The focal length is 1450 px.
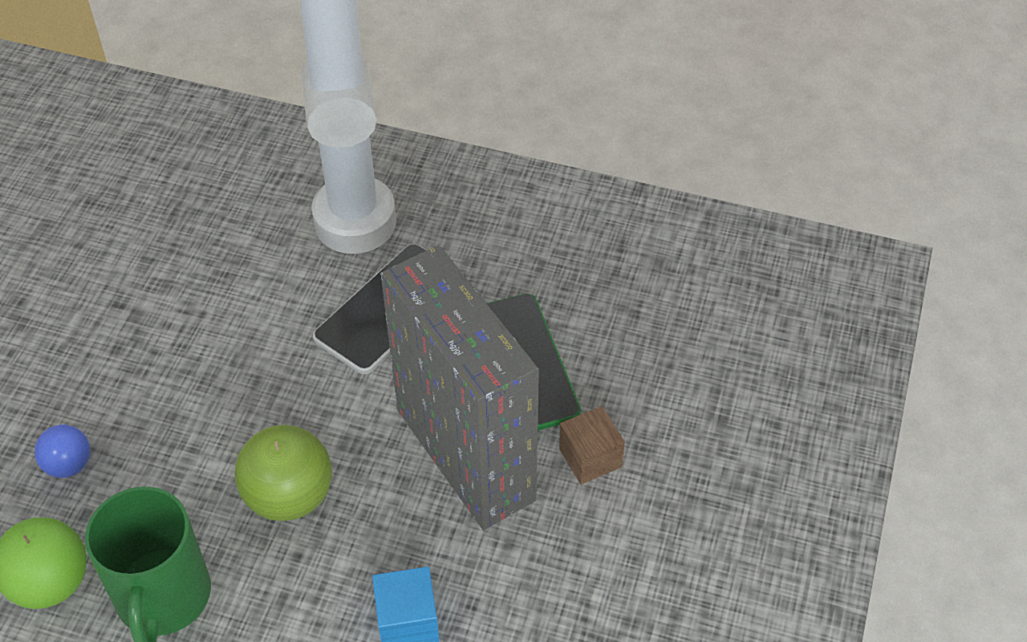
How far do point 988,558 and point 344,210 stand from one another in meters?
1.238

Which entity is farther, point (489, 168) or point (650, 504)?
point (489, 168)

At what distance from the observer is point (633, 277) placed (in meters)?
1.438

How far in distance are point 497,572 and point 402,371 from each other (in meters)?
0.192

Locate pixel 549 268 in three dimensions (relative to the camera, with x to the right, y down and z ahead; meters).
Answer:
(0.036, -0.053, 1.445)

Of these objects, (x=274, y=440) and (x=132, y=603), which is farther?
(x=274, y=440)

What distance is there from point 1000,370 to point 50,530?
1677 mm

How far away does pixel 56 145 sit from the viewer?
5.090ft

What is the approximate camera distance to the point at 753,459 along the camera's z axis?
4.292 feet

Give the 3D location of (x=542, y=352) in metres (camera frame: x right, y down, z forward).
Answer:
(0.028, 0.030, 1.372)

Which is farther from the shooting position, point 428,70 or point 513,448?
point 428,70

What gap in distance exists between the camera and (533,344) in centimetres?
137.7

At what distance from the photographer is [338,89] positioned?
1299 millimetres

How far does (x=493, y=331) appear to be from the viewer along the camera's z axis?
114.4 cm

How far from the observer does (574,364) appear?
137.3cm

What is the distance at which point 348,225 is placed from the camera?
1.434m

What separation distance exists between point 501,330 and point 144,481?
1.251 feet

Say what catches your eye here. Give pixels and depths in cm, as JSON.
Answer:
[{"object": "block", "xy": [406, 606], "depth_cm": 116.9}, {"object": "mug", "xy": [141, 546], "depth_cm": 123.4}]
